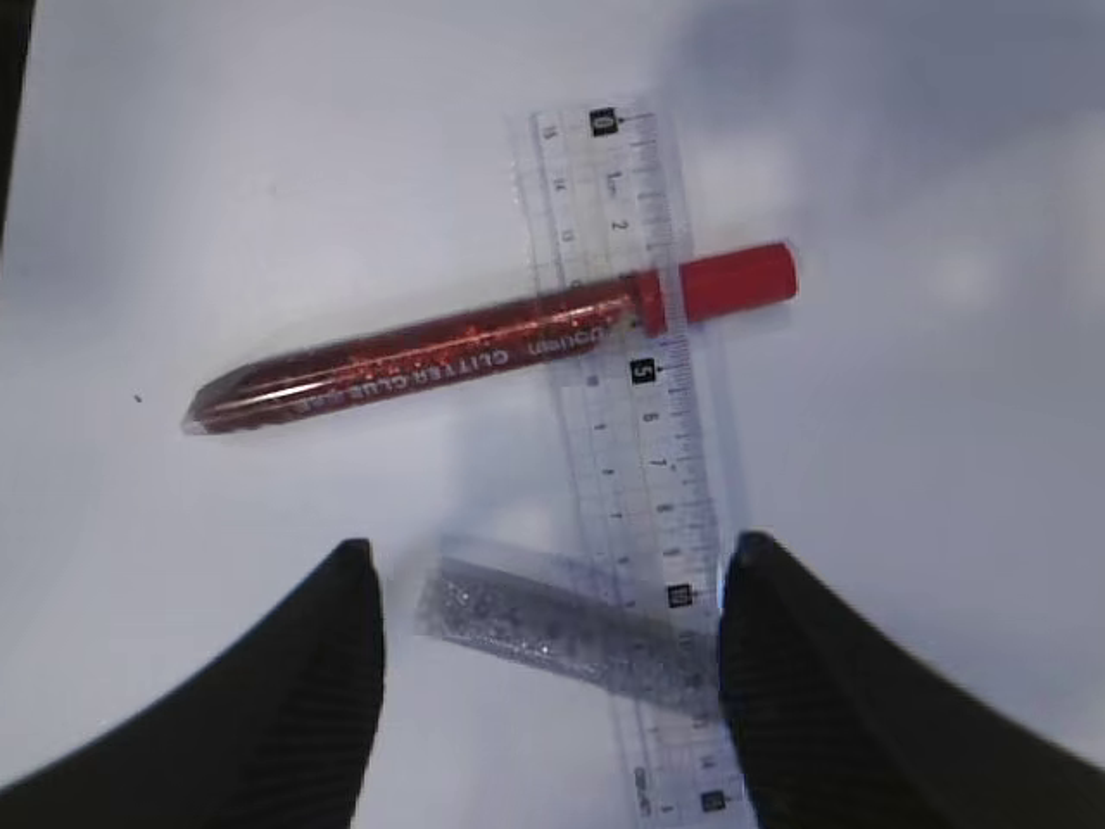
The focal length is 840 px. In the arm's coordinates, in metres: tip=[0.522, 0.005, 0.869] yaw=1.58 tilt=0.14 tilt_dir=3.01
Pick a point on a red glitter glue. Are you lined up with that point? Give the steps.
Red glitter glue: at (491, 341)
Where the gripper would land: (535, 397)
Error right in the image ≈ -0.010 m
Error up in the image ≈ 0.016 m
Image right, in the arm's axes = (cos(yaw), sin(yaw)) = (cos(1.58), sin(1.58)) = (-0.009, 1.000)
Image up, in the arm's axes = (-sin(yaw), cos(yaw)) = (-1.000, -0.009)
Move = error right * image right + error up * image up = -0.010 * (-0.009, 1.000) + 0.016 * (-1.000, -0.009) = (-0.016, -0.010) m
Target = tip + move = (0.522, 0.005) + (-0.016, -0.010) = (0.506, -0.005) m
Length of the move = sqrt((-0.016)^2 + (-0.010)^2) = 0.019 m
Lined up (within 0.02 m)? 0.019 < 0.02, so yes
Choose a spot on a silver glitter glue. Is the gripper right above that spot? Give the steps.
Silver glitter glue: at (561, 631)
Where the gripper would land: (535, 397)
Error right in the image ≈ 0.006 m
Error up in the image ≈ -0.050 m
Image right, in the arm's axes = (cos(yaw), sin(yaw)) = (cos(1.58), sin(1.58)) = (-0.009, 1.000)
Image up, in the arm's axes = (-sin(yaw), cos(yaw)) = (-1.000, -0.009)
Move = error right * image right + error up * image up = 0.006 * (-0.009, 1.000) + (-0.050) * (-1.000, -0.009) = (0.050, 0.006) m
Target = tip + move = (0.522, 0.005) + (0.050, 0.006) = (0.572, 0.011) m
Length of the move = sqrt(0.050^2 + 0.006^2) = 0.050 m
Lined up (within 0.02 m)? 0.050 >= 0.02, so no
